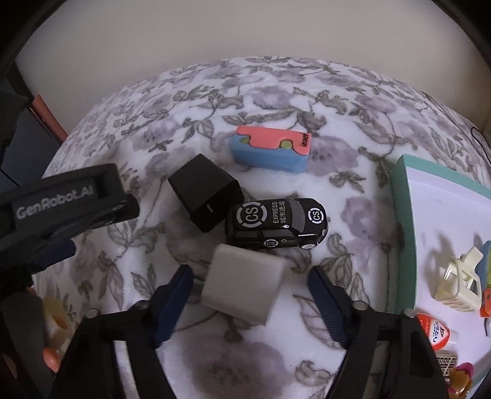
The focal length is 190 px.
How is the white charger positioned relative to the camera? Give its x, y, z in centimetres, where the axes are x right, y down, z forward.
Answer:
(-0.3, 3.6, 10.1)
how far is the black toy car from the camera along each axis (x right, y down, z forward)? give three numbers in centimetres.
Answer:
(2.0, 0.4, 11.4)
